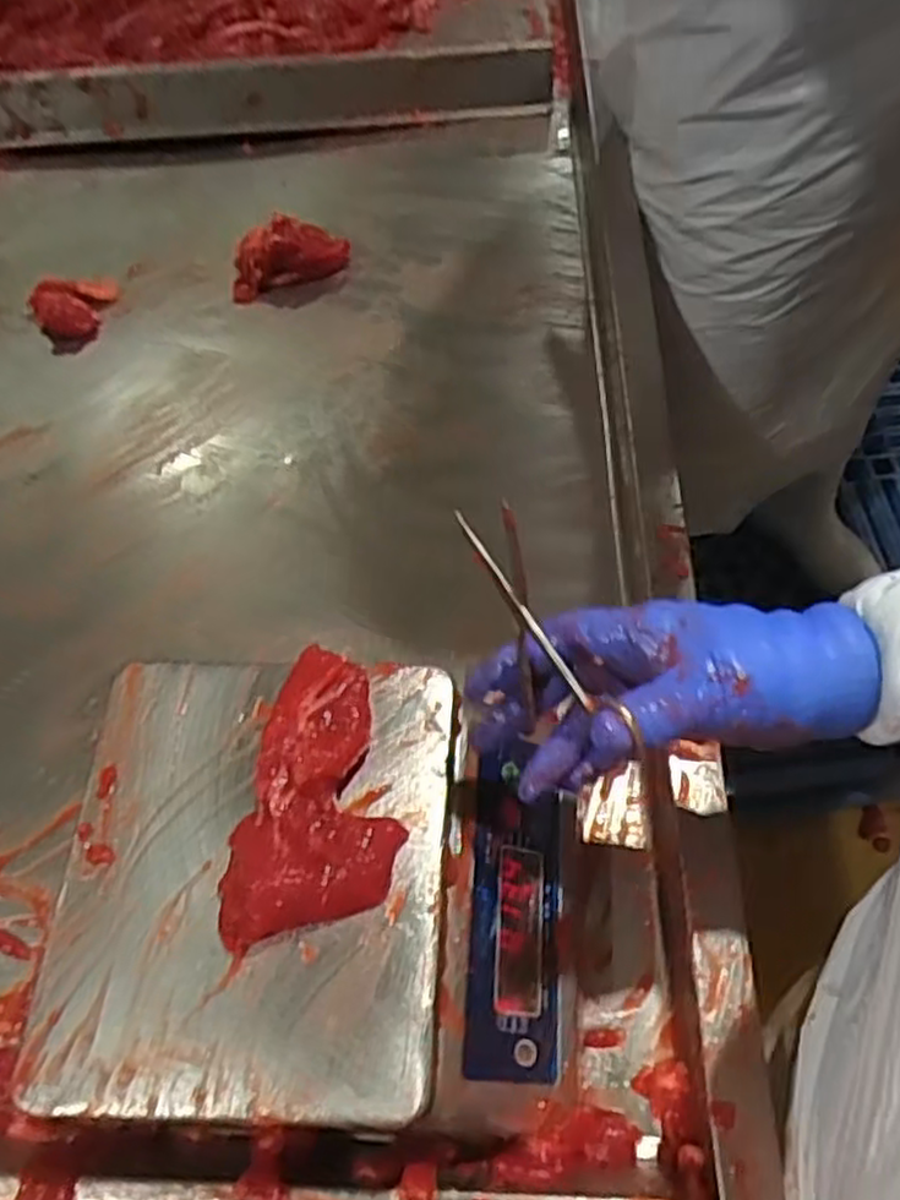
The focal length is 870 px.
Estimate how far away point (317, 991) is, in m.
0.42
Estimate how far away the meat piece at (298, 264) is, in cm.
78.6
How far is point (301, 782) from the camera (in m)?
0.42
